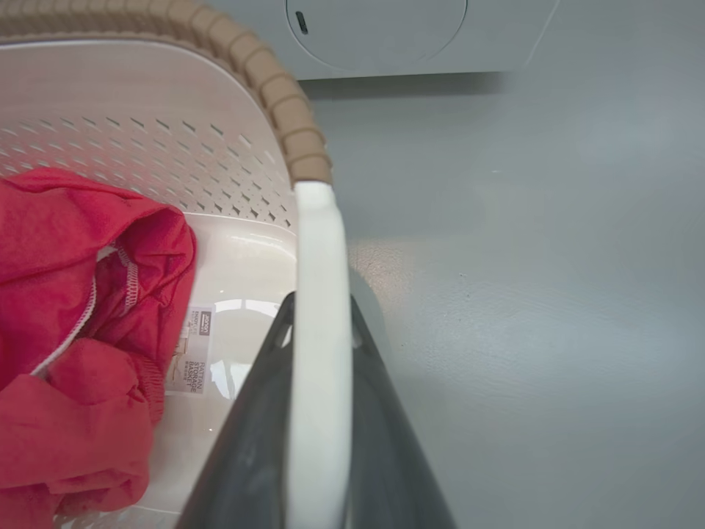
straight-line distance the spot at <62, 370> to the spot at <637, 54> (inches): 17.4
viewer distance to the spot at <75, 308> (inches): 6.6
the spot at <478, 156> depth (from camera) (inches): 11.2
the spot at <135, 337> camera range (inches): 8.1
the spot at <678, 264> or the spot at <62, 370> in front: spot at <62, 370>
